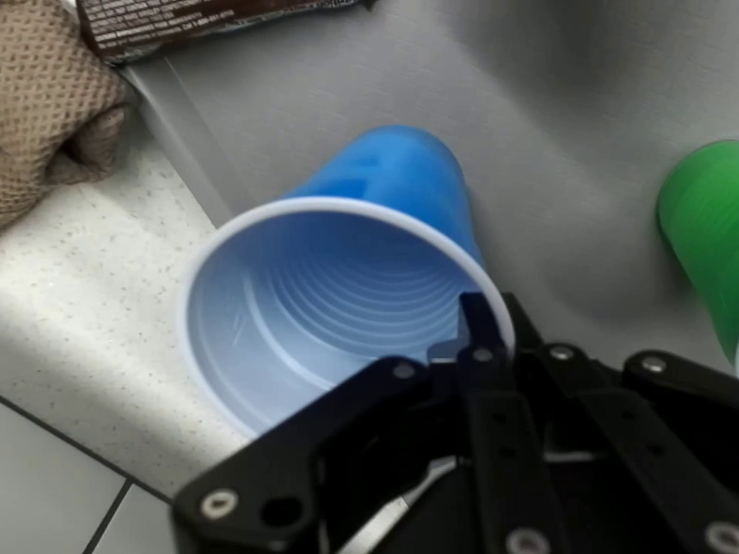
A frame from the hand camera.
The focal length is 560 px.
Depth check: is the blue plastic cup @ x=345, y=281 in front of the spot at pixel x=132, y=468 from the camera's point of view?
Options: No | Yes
Yes

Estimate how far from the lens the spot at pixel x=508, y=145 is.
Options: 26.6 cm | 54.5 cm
26.6 cm

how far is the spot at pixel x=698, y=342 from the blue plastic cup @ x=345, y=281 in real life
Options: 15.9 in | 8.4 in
8.4 in

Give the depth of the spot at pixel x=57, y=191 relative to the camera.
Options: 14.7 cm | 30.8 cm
30.8 cm

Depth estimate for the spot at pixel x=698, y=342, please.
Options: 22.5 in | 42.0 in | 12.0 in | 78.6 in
12.0 in

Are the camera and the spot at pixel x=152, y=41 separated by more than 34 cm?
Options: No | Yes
No

